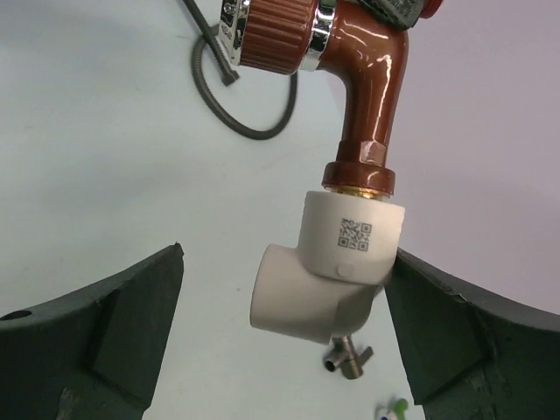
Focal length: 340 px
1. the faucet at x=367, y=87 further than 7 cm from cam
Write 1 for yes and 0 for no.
1
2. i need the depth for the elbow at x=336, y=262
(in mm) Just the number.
114
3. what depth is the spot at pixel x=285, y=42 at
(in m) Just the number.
0.113
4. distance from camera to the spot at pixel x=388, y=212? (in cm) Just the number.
11.6
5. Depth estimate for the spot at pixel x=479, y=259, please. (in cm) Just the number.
66.9
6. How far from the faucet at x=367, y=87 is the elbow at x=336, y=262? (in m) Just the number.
0.063
